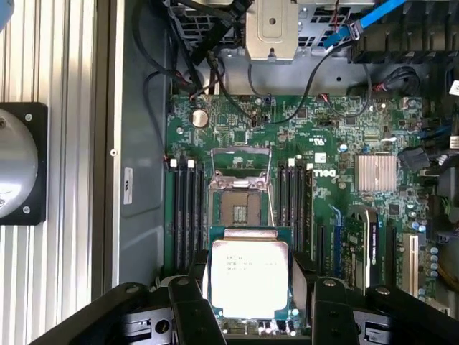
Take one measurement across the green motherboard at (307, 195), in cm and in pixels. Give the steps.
Physical span ~ 31.2 cm
Endpoints: (165, 193), (426, 197)
Span in the image = sqrt((426 - 165)**2 + (197 - 193)**2) = 261 px
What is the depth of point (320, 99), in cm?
34.0
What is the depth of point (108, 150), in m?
0.194
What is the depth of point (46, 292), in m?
0.374
